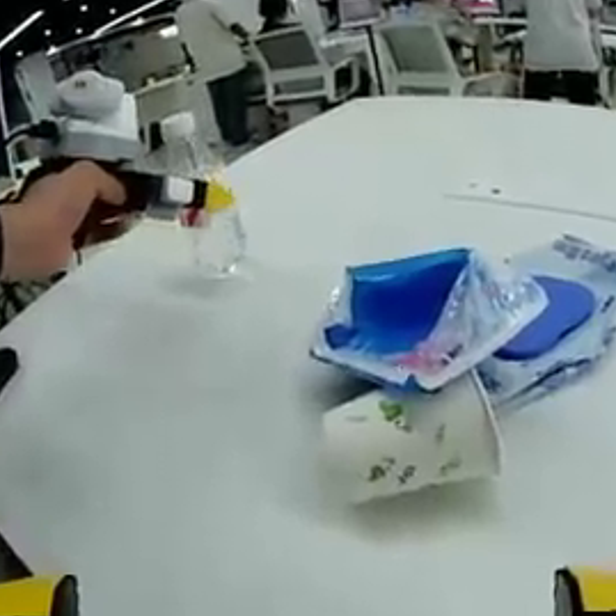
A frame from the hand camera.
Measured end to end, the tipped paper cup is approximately 0.09m.
